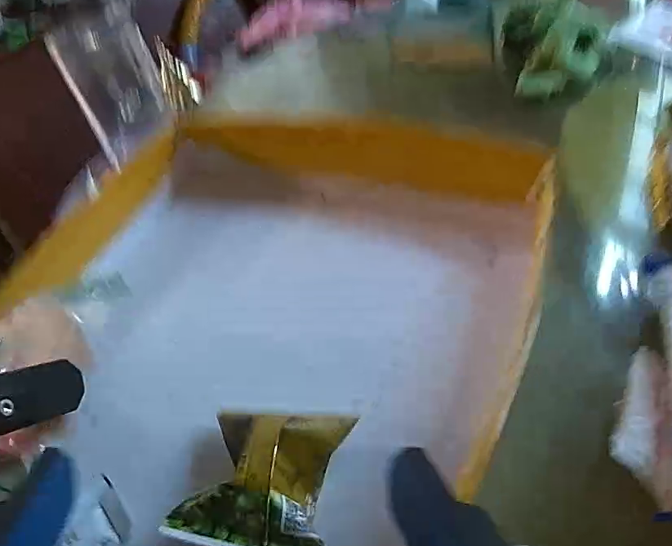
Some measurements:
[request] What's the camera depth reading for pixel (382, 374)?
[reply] 19.4 centimeters
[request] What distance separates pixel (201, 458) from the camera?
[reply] 17.9 centimeters
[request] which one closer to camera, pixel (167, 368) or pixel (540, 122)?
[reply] Pixel (167, 368)
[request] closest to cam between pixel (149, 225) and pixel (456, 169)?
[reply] Pixel (456, 169)
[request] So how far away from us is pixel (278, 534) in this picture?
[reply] 12.9 centimeters
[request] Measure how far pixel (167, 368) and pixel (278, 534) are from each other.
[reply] 10.8 centimeters
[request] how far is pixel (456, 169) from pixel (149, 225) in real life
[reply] 17.7 centimeters
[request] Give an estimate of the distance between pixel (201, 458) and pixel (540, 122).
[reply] 29.8 centimeters
